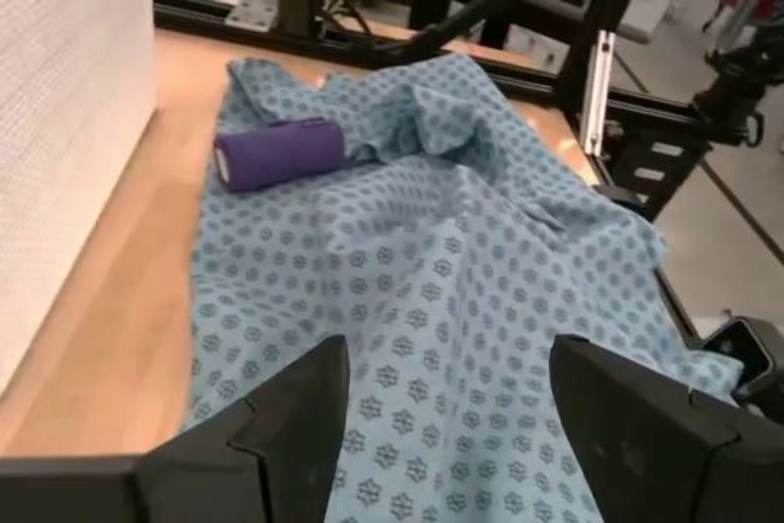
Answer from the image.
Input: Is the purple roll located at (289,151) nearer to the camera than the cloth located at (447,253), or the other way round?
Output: The cloth
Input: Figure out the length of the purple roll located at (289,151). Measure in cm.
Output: 10.4 cm
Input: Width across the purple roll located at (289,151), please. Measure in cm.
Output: 4.8 cm
